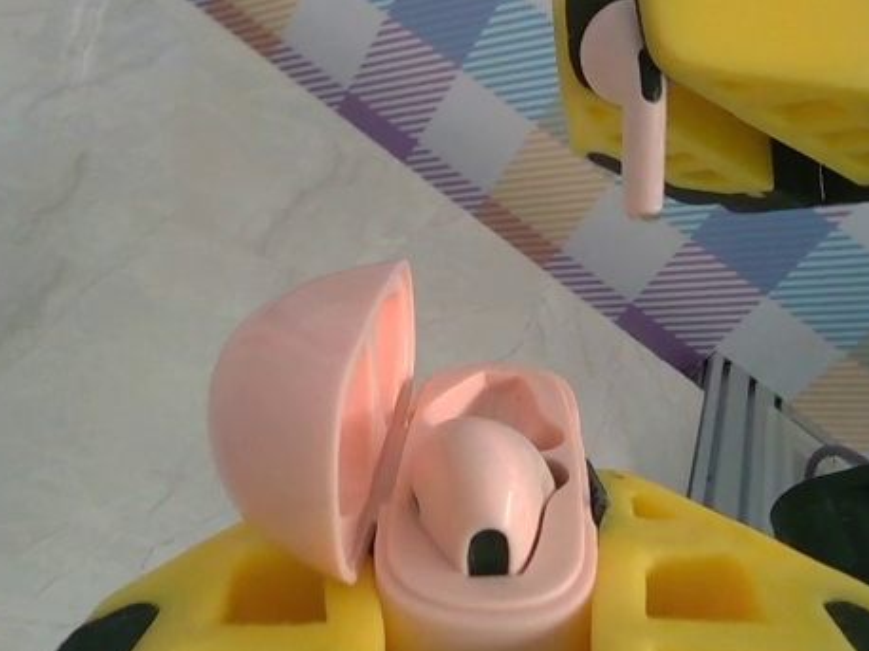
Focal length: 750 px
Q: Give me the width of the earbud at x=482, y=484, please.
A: 13 millimeters.
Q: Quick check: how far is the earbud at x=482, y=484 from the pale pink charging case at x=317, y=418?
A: 15 millimeters.
